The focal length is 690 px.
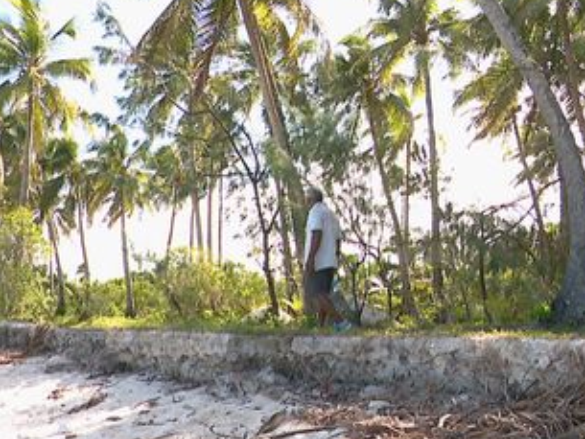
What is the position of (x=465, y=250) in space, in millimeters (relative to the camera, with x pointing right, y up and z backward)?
(2133, -383, -8613)

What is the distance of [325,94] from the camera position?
42.4 feet

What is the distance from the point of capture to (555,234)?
9410 millimetres

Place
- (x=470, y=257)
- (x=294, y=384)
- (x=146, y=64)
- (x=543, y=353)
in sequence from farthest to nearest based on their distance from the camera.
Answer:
(x=146, y=64) > (x=470, y=257) > (x=294, y=384) > (x=543, y=353)

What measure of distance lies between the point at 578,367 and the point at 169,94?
10.5m

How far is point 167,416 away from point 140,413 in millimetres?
377

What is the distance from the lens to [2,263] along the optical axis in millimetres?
16378

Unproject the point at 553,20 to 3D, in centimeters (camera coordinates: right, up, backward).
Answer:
(473, 362, -1277)

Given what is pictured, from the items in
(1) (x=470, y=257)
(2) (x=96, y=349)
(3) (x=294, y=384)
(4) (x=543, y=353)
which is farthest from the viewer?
(2) (x=96, y=349)

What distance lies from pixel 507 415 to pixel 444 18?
15.0 metres

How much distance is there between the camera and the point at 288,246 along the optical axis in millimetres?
11047

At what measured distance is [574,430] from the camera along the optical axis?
165 inches

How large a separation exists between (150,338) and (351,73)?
1101cm

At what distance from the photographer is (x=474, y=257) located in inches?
338

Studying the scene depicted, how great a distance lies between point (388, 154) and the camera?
17.4m

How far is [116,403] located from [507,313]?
4827 millimetres

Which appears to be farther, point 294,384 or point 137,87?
point 137,87

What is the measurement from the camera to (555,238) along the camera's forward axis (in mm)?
9266

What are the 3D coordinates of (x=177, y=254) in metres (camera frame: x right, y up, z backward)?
(-2.31, -0.69, -13.62)

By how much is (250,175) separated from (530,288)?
15.5ft

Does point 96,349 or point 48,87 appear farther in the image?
point 48,87

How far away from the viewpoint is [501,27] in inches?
332

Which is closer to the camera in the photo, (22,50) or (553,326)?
(553,326)
